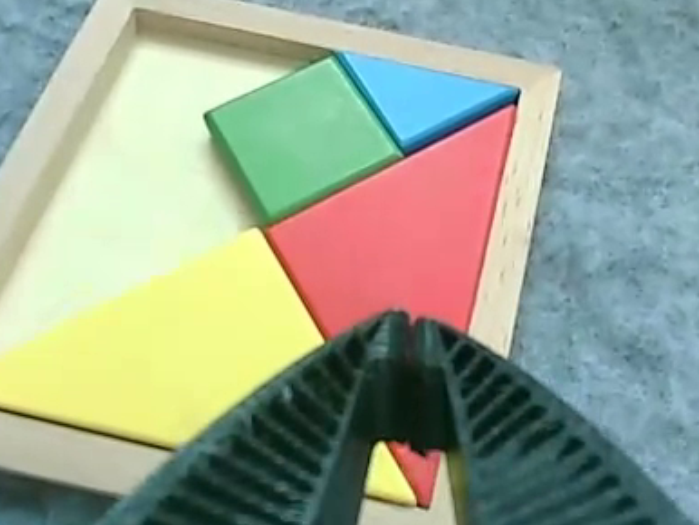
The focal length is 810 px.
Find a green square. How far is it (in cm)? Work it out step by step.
Position in the image: (299, 134)
Edges: (235, 170), (369, 102)
Size in the image = √((369 - 235)² + (170 - 102)²) = 150 px
Actual size ≈ 3.5 cm
Distance = focal length · actual size / size in the image = 810 · 3.5 / 150 = 18.9 cm
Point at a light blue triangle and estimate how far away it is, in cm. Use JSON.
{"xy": [424, 96], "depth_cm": 20.0}
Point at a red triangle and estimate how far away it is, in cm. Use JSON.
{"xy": [406, 238], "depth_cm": 18.1}
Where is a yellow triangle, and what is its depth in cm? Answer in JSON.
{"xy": [153, 346], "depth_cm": 16.4}
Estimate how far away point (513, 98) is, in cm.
20.3
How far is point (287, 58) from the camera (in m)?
0.21
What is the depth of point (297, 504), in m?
0.09
